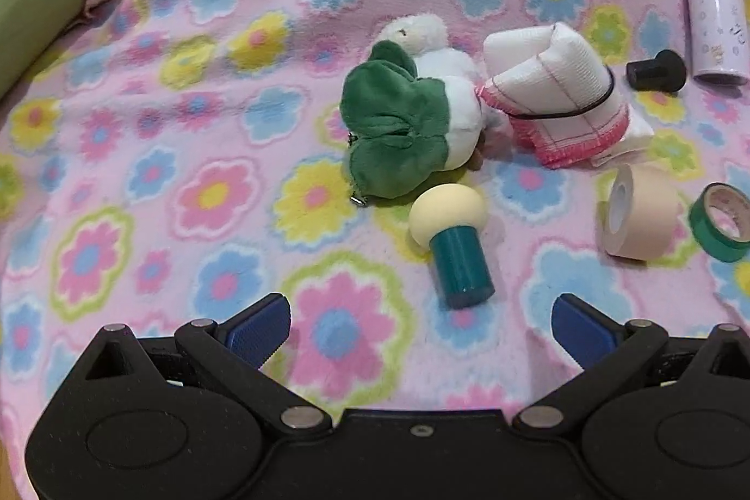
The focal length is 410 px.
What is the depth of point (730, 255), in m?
0.183
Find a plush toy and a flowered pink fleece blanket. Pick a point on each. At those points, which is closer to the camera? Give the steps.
Plush toy: at (412, 114), depth ≈ 20.2 cm
Flowered pink fleece blanket: at (164, 180), depth ≈ 23.3 cm
Compare the depths: 20.2 < 23.3
Answer: plush toy
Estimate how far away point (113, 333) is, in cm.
7.5
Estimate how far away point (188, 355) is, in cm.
7.7
